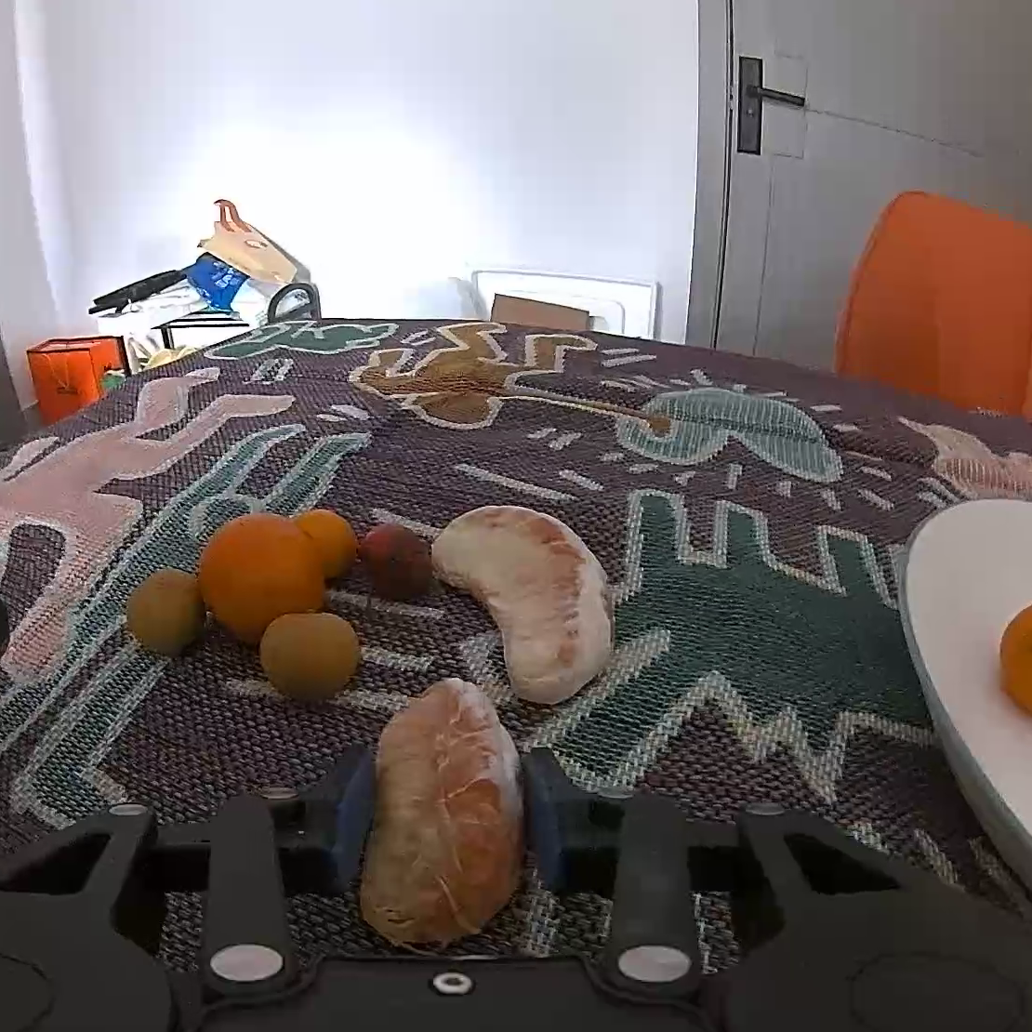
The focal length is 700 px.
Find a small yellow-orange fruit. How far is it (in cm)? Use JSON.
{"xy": [311, 652], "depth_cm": 18.7}
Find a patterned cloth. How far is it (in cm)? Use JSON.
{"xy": [746, 501], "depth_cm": 27.4}
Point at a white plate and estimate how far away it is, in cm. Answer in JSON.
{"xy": [978, 560], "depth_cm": 18.9}
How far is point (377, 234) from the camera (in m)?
1.652
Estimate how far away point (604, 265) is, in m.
1.501
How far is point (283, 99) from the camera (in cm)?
148.3
